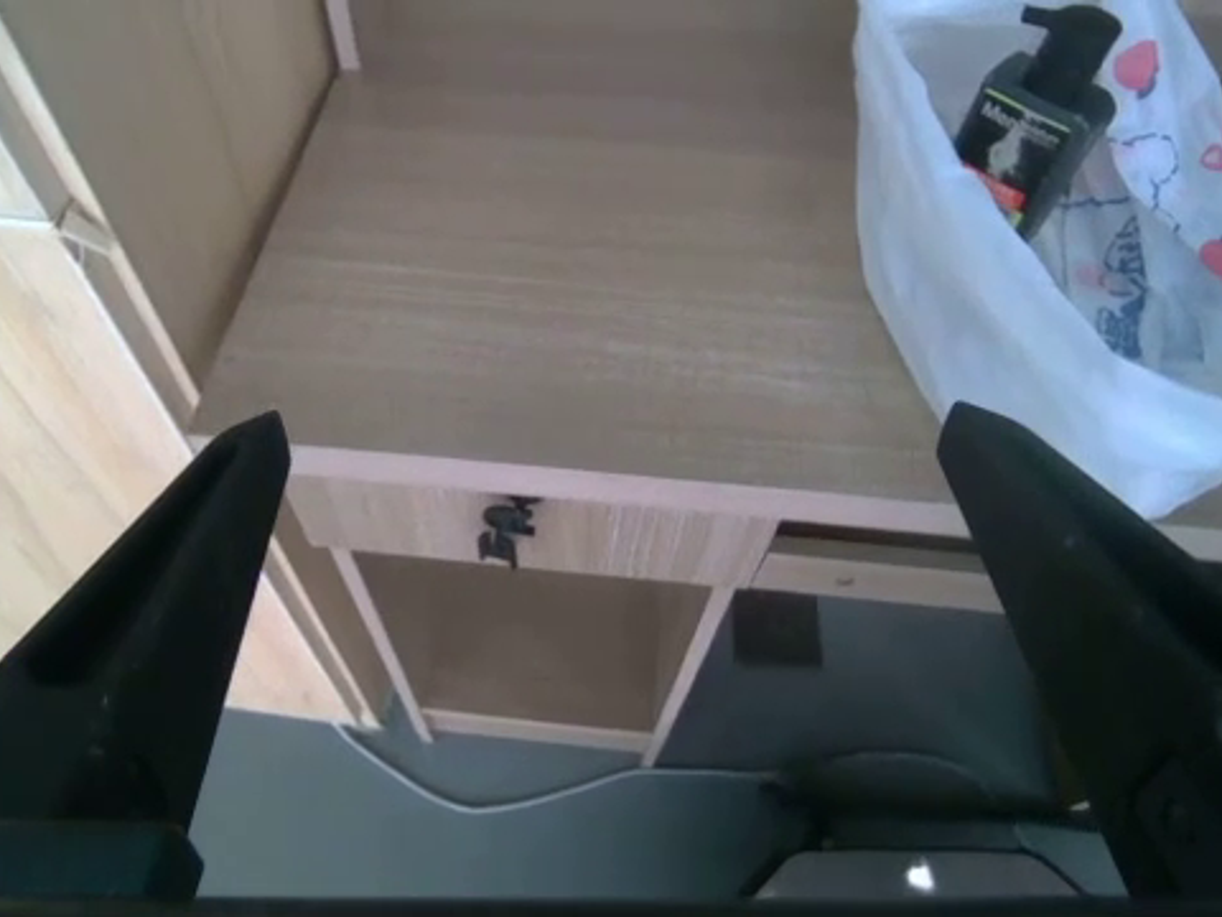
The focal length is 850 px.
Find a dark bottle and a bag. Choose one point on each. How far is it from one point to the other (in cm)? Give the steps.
Dark bottle: pixel (1037, 118), depth ≈ 44.6 cm
Bag: pixel (1197, 327), depth ≈ 45.7 cm
Gap in the image plane ≈ 14.4 cm
Depth gap = 45.7 - 44.6 = 1.1 cm
Distance = √(gap in the image plane² + depth gap²) = √(14.4² + 1.1²) = 14.4 cm
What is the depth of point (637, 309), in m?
0.491
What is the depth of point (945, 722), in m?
1.092
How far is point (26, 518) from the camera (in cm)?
63.3
